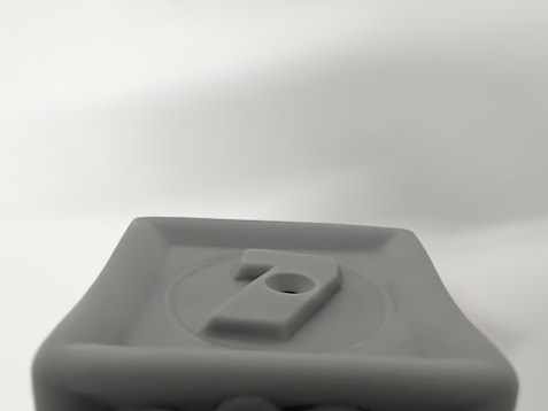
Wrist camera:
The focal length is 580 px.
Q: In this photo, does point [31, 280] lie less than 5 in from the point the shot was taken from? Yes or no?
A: no
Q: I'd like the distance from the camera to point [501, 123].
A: approx. 8.8 in
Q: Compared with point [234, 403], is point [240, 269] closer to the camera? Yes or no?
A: no
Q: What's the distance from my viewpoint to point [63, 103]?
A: approx. 8.9 in
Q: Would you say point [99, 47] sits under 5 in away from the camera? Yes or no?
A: no
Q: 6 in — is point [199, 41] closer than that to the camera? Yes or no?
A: no
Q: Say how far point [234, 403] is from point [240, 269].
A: approx. 1.1 in
